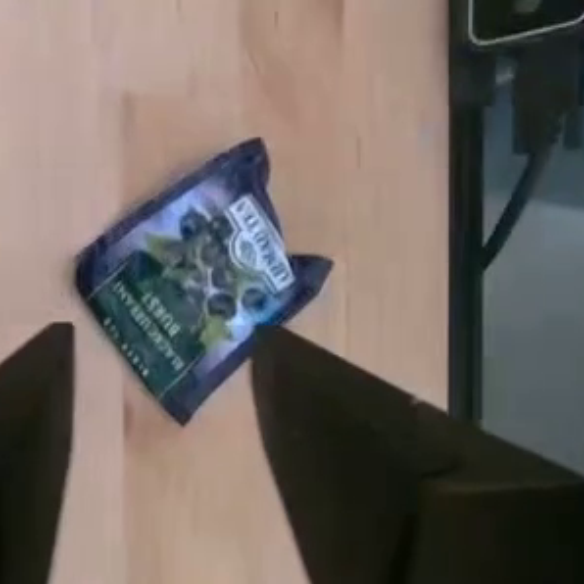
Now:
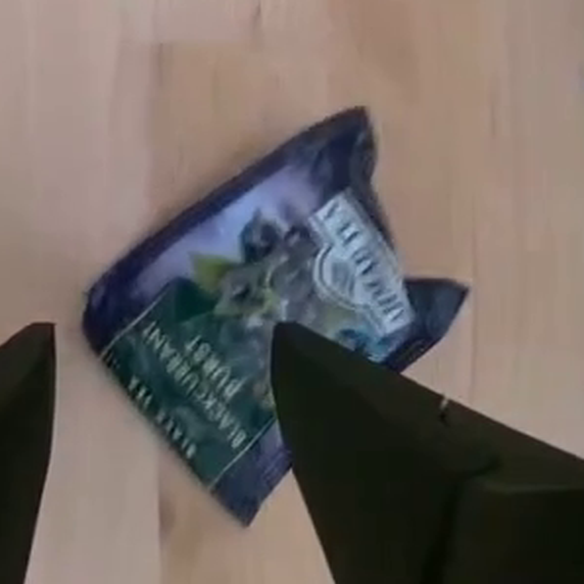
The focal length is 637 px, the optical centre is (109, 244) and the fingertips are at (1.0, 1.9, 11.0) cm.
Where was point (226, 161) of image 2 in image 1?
[170, 171]
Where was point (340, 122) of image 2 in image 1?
[245, 148]
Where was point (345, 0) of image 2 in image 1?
[252, 64]
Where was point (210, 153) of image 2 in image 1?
[160, 166]
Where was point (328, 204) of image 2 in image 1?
[237, 202]
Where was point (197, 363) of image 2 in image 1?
[150, 310]
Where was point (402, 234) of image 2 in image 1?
[286, 223]
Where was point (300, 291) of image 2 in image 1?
[220, 261]
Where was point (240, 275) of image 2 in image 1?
[179, 249]
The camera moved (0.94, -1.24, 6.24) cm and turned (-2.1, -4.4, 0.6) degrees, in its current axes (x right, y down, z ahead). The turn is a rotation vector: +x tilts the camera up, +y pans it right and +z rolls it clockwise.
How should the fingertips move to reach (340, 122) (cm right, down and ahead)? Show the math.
In image 1: (245, 148)
Lens distortion: small
Corrected for the turn = (245, 148) rotated by (2.1, 4.4, -0.6) degrees = (297, 120)
Parallax in x = 297 − 340 = -43 px
Pixels from centre = 297 − 109 = 188 px
Depth = (focal length × move right − pixels from centre × move ahead) ÷ parallax = (637 × 0.94 − 188 × 6.24) ÷ (-43) = (598.78 − 1173.12) ÷ (-43) = -574.34 ÷ (-43) = 13.4 cm
Right of the camera = (x − centre x) × depth ÷ focal length = (340 − 109) × 13.4 ÷ 637 = 4.9 cm
Down from the camera = (y − centre y) × depth ÷ focal length = (122 − 244) × 13.4 ÷ 637 = -2.6 cm
From the fingertips = (right, down, depth) − fingertips = (4.9, -2.6, 13.4) − (1.0, 1.9, 11.0) = (3.9, -4.5, 2.4) cm
Between the fingers? no
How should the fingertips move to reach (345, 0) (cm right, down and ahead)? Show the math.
In image 1: (252, 64)
Lens distortion: small
Corrected for the turn = (252, 64) rotated by (2.1, 4.4, -0.6) degrees = (304, 33)
Parallax in x = 304 − 345 = -41 px
Pixels from centre = 304 − 109 = 195 px
Depth = (focal length × move right − pixels from centre × move ahead) ÷ parallax = (637 × 0.94 − 195 × 6.24) ÷ (-41) = (598.78 − 1216.8) ÷ (-41) = -618.02 ÷ (-41) = 15.1 cm
Right of the camera = (x − centre x) × depth ÷ focal length = (345 − 109) × 15.1 ÷ 637 = 5.6 cm
Down from the camera = (y − centre y) × depth ÷ focal length = (0 − 244) × 15.1 ÷ 637 = -5.8 cm
From the fingertips = (right, down, depth) − fingertips = (5.6, -5.8, 15.1) − (1.0, 1.9, 11.0) = (4.6, -7.7, 4.1) cm
Between the fingers? no
